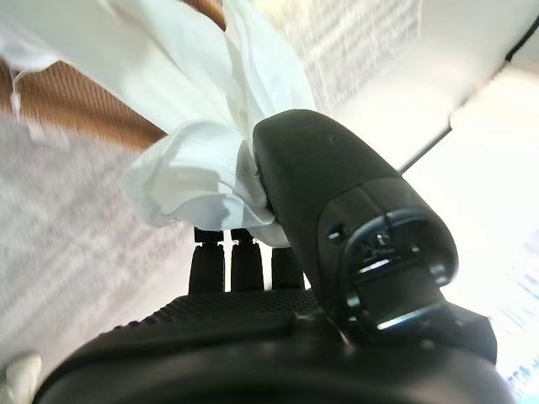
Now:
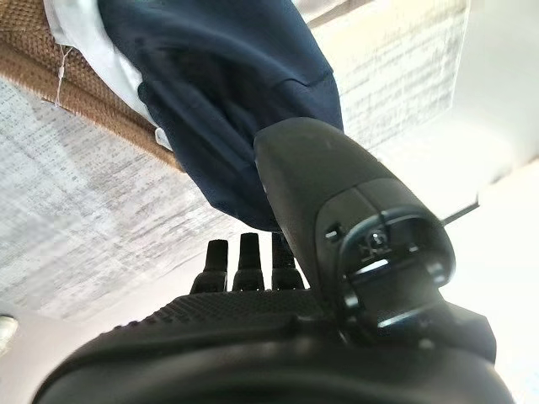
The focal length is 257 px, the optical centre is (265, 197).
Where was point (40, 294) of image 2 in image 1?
[55, 320]
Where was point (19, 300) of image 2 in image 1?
[36, 331]
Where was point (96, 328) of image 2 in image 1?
hidden
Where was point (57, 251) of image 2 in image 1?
[60, 274]
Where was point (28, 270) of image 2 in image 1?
[36, 301]
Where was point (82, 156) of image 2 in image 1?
[58, 171]
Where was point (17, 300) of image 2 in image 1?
[33, 332]
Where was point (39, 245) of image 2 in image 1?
[39, 273]
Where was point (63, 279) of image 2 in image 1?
[75, 300]
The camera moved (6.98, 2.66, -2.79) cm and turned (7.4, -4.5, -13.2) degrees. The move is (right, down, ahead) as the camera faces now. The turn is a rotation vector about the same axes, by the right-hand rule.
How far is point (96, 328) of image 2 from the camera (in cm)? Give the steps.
In image 1: hidden, so can't triangulate
Depth by eye ≈ 134.8 cm
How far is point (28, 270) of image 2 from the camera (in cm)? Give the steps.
In image 1: (36, 301)
Lens distortion: small
With the camera's turn undone = (36, 301) rotated by (-7.4, 4.5, 13.2) degrees = (40, 280)
Parallax in x = 40 - 28 = 12 px
Pixels from centre = 40 - 265 = -225 px
Depth = (focal length * move right - pixels from centre * move ahead) / parallax = (257 * 6.98 - (-225) * (-2.79)) / 12 = (1793.86 - 627.75) / 12 = 1166.11 / 12 = 97.2 cm
